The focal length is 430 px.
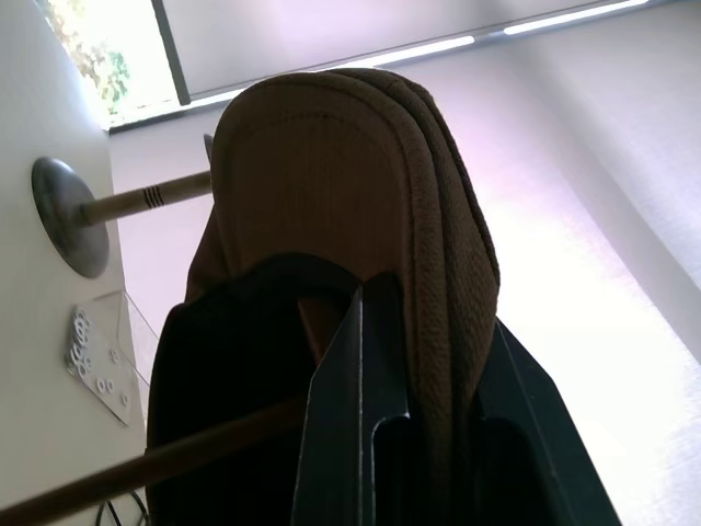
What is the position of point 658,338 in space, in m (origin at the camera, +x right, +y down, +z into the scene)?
(0.635, 0.155, 0.871)

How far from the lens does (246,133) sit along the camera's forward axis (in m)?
0.121

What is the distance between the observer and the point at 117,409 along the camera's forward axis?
1.599 ft

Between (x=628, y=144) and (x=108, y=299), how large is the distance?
1.194 m

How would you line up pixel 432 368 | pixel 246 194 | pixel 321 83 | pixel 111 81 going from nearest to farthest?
pixel 432 368
pixel 321 83
pixel 246 194
pixel 111 81

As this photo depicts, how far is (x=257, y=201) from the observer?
0.134 metres

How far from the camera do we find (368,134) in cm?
8.8

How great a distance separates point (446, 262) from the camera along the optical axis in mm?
65

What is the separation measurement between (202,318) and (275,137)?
0.234 feet

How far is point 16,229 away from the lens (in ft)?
1.337

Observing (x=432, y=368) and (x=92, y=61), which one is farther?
(x=92, y=61)

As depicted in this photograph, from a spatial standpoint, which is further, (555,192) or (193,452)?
(555,192)

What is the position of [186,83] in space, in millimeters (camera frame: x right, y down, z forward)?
(-408, -455, 1096)

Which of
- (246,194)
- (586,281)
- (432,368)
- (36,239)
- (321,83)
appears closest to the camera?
(432,368)

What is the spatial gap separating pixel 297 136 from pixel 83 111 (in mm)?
776

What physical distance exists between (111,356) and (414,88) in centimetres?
53.5

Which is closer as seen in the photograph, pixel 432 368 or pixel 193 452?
pixel 432 368

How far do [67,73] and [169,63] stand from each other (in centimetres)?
41.6

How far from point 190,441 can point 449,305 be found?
0.293 feet

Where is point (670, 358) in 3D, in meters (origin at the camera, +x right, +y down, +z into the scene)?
(0.647, 0.194, 0.855)

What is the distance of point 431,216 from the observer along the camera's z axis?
67mm

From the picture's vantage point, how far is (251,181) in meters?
0.131

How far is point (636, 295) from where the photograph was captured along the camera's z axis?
2.972ft
